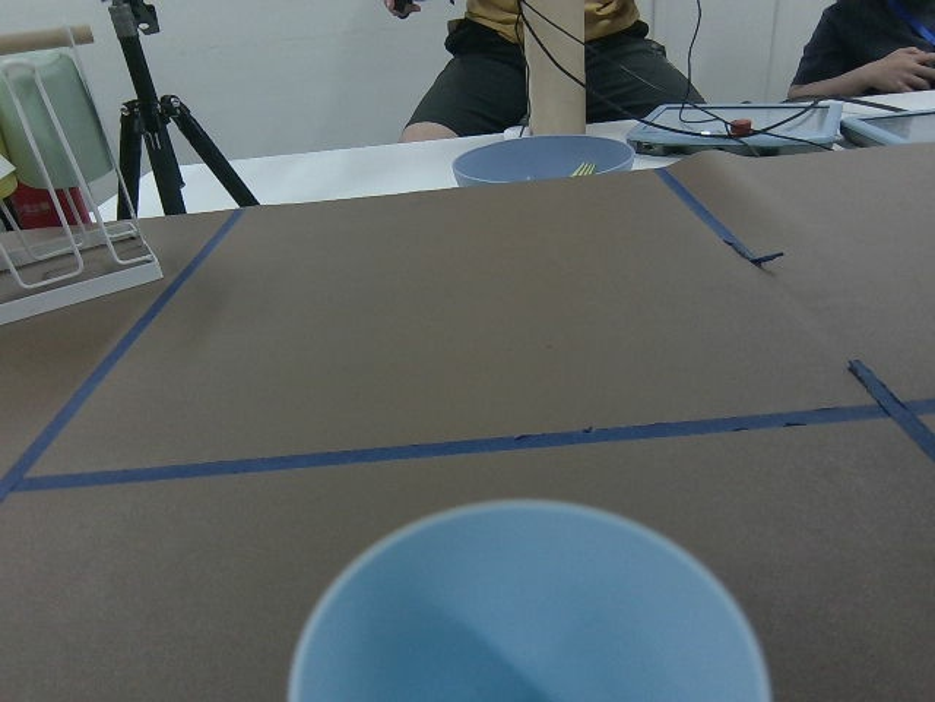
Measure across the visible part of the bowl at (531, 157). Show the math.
True span ≈ 19.7 cm
Edge pixels: (453, 166), (631, 149)
Span in pixels = √((631 − 453)² + (166 − 149)²) = 179 px
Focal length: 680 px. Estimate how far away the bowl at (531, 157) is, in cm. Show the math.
Distance from the camera = focal length × true span ÷ span in pixels = 680 × 19.7 ÷ 179 = 74.8 cm
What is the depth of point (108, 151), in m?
0.52
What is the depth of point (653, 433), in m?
0.30
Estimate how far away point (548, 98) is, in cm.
116.1
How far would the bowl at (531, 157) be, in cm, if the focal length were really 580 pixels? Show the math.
Distance from the camera = focal length × true span ÷ span in pixels = 580 × 19.7 ÷ 179 = 63.8 cm
